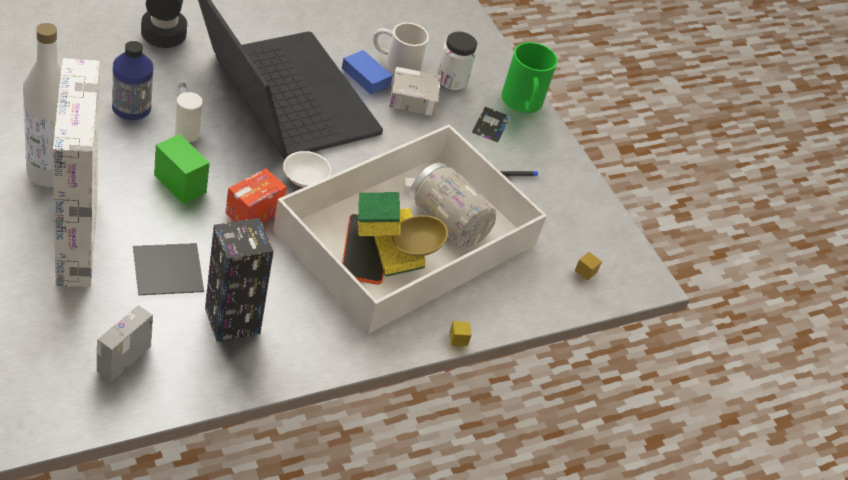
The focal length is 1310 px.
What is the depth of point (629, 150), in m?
3.83
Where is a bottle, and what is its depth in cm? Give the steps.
Position in the image: (132, 83)
Endpoints: (112, 80), (152, 80)
Size in pixels = 152 - 112 = 40 px
Actual size: about 6.8 cm
Depth = focal length * actual size / size in pixels = 1310 * 6.8 / 40 = 222.7 cm
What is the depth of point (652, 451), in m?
3.09
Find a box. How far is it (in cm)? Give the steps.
Position in the image: (367, 72)
Endpoints: (349, 56), (384, 87)
Size in pixels = sqrt((384 - 349)^2 + (87 - 56)^2) = 47 px
Actual size: about 9.4 cm
Depth = focal length * actual size / size in pixels = 1310 * 9.4 / 47 = 262.0 cm
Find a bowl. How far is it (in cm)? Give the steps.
Position in the image: (421, 235)
Endpoints: (400, 225), (441, 245)
Size in pixels = sqrt((441 - 400)^2 + (245 - 225)^2) = 46 px
Actual size: about 7.9 cm
Depth = focal length * actual size / size in pixels = 1310 * 7.9 / 46 = 225.0 cm
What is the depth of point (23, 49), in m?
2.38
